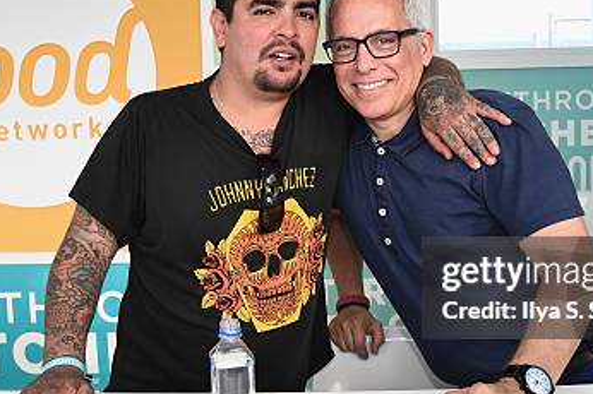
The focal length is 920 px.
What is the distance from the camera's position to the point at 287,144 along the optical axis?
2.05 metres

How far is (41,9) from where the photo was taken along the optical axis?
11.8 feet

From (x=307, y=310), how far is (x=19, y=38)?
207 cm

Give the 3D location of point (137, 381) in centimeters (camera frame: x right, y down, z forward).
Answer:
(-37, 43, 215)

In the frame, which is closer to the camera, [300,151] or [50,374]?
[50,374]

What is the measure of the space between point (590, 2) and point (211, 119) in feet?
6.66

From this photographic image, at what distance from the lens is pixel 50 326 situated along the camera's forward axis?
1.87m

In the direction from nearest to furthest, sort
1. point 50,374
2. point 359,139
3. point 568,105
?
point 50,374 < point 359,139 < point 568,105

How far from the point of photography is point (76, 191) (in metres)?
2.03

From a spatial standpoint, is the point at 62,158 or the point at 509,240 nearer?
the point at 509,240

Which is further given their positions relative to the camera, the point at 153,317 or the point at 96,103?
the point at 96,103

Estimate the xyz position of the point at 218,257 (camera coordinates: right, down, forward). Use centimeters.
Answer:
(-17, 13, 204)

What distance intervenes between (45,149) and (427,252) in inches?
86.4

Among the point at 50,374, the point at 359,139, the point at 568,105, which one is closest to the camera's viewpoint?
the point at 50,374

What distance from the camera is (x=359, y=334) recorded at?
2.01 m

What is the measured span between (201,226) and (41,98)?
186 cm

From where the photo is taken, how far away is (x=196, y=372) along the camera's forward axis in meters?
2.09

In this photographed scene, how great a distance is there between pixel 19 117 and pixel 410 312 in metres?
2.23

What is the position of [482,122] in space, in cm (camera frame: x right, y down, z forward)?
(37, -15, 183)

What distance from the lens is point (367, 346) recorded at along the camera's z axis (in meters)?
1.99

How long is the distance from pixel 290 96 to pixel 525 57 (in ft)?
5.25

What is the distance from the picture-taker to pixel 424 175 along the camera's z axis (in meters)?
1.87

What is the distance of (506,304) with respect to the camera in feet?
6.39
